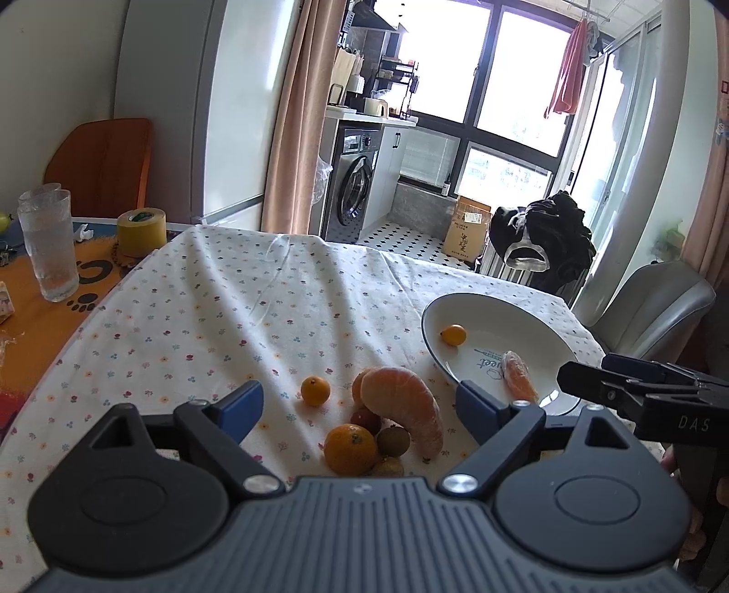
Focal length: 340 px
Prompt: Q: distance between the yellow tape roll @ column 141, row 231 and the flower-print white tablecloth @ column 219, row 314 in mm? Just the number.
Response: 204

Prompt: Q: distance between the small orange kumquat @ column 315, row 391 and the reddish round fruit @ column 366, row 420 in mm? Just the number.
Response: 50

Prompt: Q: distance between the spot at column 392, row 375 and the spot at column 243, row 52 in mm? Just the number.
Response: 993

Prompt: Q: distance between the spot at column 286, row 72 and the spot at column 465, row 202 in mm? Just the number.
Response: 1802

Prompt: Q: distance between the spot at column 581, row 142 and the spot at column 626, row 313 in mm? Just the number.
Response: 1418

